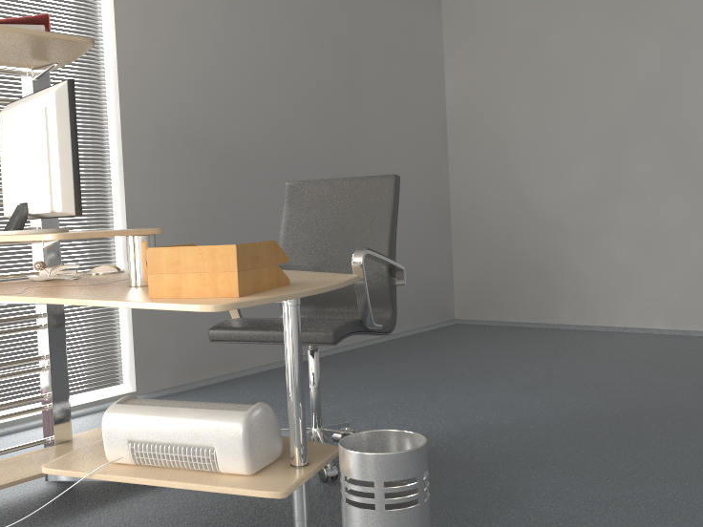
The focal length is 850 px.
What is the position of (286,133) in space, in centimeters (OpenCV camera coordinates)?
(-40, -80, 519)

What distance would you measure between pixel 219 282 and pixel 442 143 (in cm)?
492

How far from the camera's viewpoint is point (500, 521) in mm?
2455

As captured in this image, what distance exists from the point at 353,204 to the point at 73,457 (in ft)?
4.79

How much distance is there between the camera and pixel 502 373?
461 centimetres

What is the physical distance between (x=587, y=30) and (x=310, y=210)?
11.2 ft

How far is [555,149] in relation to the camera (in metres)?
6.10

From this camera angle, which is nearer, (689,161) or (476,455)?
(476,455)

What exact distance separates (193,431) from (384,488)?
1.64ft

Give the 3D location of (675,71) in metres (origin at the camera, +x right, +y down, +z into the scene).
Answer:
(2.11, -1.25, 5.55)

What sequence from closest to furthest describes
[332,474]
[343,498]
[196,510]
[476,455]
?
1. [343,498]
2. [196,510]
3. [332,474]
4. [476,455]

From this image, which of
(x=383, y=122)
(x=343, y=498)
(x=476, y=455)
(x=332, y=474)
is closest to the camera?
(x=343, y=498)

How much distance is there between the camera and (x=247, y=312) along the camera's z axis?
4.93 metres

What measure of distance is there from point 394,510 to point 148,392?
271 cm

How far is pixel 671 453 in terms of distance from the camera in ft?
9.99

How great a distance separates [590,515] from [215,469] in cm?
112

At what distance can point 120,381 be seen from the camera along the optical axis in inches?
170

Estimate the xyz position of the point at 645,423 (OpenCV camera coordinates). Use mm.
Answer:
(1185, 645, 3461)

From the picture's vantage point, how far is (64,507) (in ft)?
8.96

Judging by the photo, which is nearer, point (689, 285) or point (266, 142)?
point (266, 142)

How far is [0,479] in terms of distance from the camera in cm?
260

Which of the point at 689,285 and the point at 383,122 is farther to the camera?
the point at 383,122

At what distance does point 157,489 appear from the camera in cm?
288
